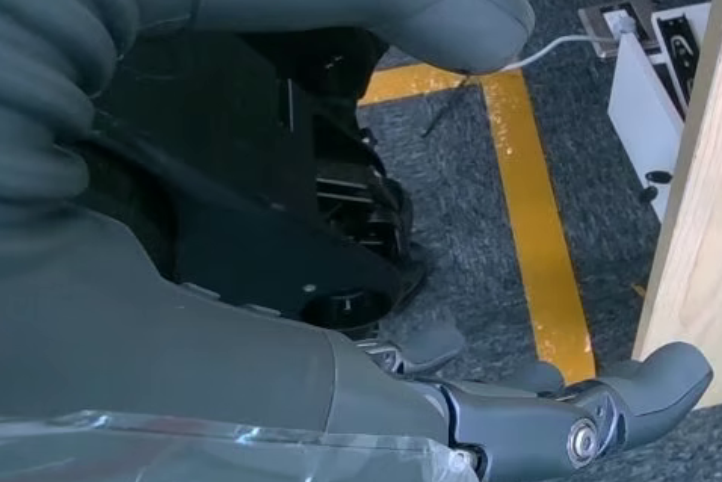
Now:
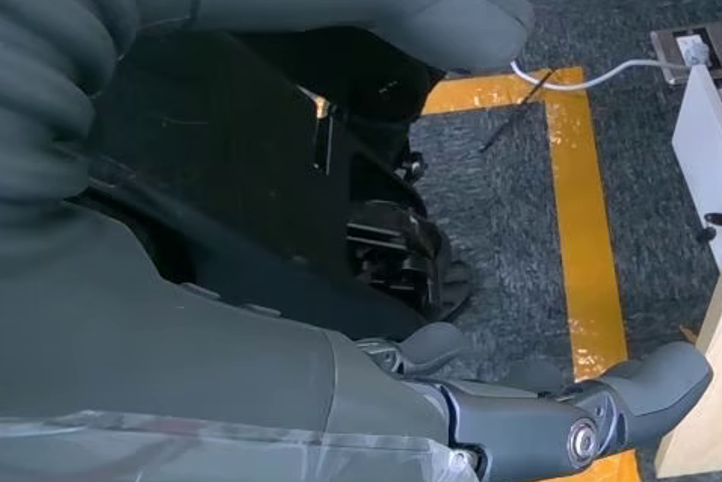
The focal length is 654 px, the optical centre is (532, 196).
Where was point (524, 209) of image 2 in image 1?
[472, 187]
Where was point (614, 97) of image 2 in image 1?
[548, 74]
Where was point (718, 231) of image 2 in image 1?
[658, 189]
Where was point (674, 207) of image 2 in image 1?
[615, 173]
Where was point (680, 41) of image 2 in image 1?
[607, 16]
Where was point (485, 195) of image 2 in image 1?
[431, 178]
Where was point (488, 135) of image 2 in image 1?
[429, 120]
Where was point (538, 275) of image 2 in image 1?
[491, 250]
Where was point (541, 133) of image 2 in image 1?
[481, 114]
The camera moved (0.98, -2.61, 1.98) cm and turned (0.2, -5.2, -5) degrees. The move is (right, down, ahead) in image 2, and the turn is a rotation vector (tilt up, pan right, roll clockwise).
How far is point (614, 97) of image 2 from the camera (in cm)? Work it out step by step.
In image 1: (548, 74)
Lens distortion: small
Without the rotation = (548, 74) rotated by (-0.2, 5.2, 5) degrees = (618, 80)
Parallax in y = 80 - 97 = -17 px
Pixels from centre = 80 - 196 = -116 px
Depth = (focal length · move down - pixels from centre · move ahead) / parallax = (654 · (-2.61) - (-116) · 1.98) / (-17) = (-1706.94 - (-229.68)) / (-17) = -1477.26 / (-17) = 86.9 cm
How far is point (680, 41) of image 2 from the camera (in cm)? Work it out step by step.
In image 1: (607, 16)
Lens distortion: small
Without the rotation = (607, 16) rotated by (-0.2, 5.2, 5) degrees = (683, 26)
Parallax in y = 26 - 41 = -15 px
Pixels from centre = 26 - 196 = -170 px
Depth = (focal length · move down - pixels from centre · move ahead) / parallax = (654 · (-2.61) - (-170) · 1.98) / (-15) = (-1706.94 - (-336.6)) / (-15) = -1370.34 / (-15) = 91.4 cm
